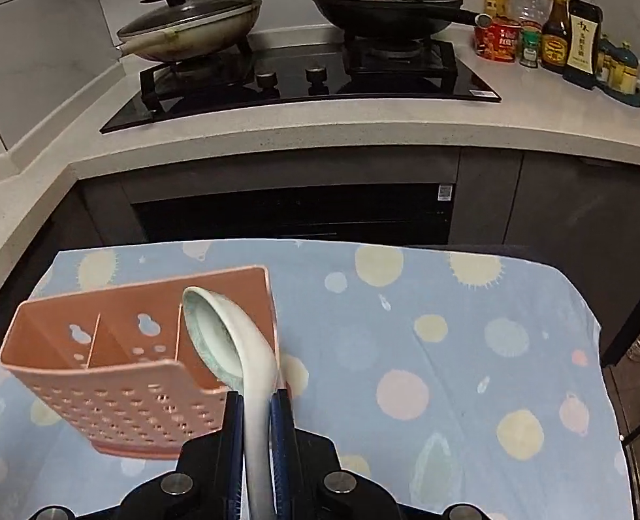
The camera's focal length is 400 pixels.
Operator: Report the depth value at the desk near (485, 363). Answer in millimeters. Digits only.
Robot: 348
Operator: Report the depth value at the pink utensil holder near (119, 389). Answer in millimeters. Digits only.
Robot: 212
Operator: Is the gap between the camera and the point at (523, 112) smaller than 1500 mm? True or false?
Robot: True.
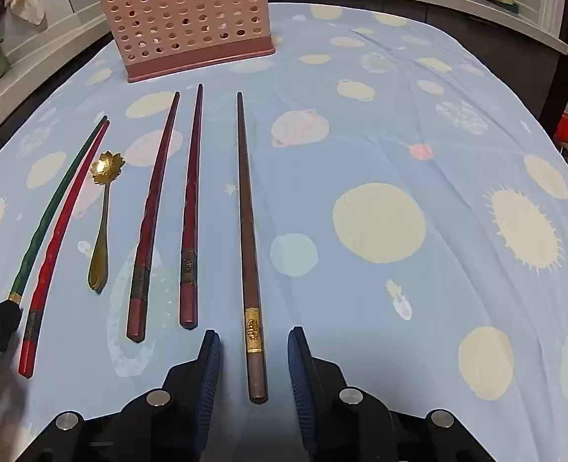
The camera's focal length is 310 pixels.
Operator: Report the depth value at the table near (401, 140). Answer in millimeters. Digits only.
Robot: 202
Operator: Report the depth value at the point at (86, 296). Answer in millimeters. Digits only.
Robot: 138
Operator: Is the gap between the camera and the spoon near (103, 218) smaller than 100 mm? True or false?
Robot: False.
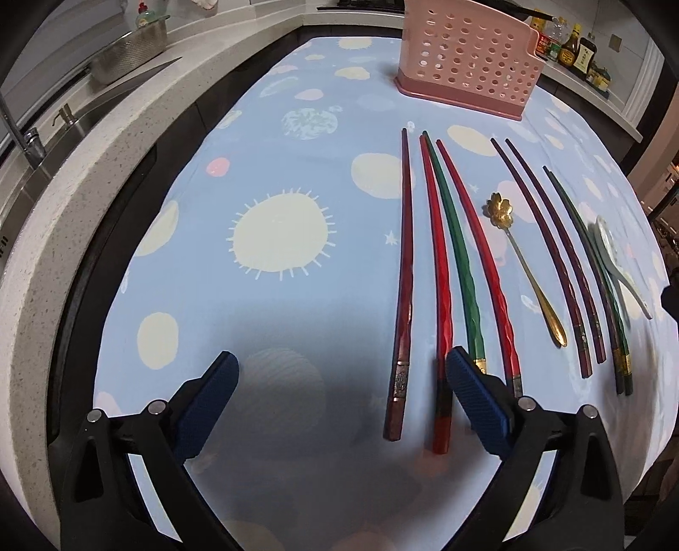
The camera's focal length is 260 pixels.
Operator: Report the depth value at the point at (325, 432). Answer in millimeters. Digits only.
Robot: 109
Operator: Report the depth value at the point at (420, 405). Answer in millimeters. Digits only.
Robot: 114
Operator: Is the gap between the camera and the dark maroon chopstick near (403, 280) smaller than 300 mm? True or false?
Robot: True.
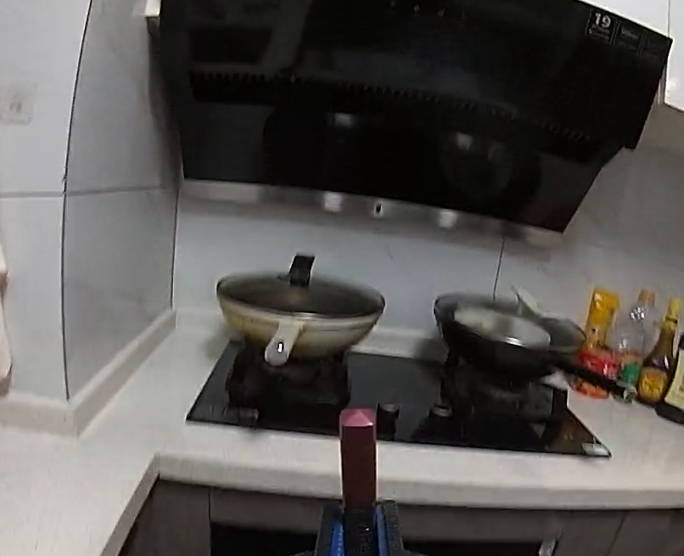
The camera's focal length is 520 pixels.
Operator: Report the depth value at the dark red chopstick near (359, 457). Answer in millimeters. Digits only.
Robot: 99
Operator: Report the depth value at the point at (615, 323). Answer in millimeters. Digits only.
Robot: 1273
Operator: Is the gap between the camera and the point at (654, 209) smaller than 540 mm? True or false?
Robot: False.
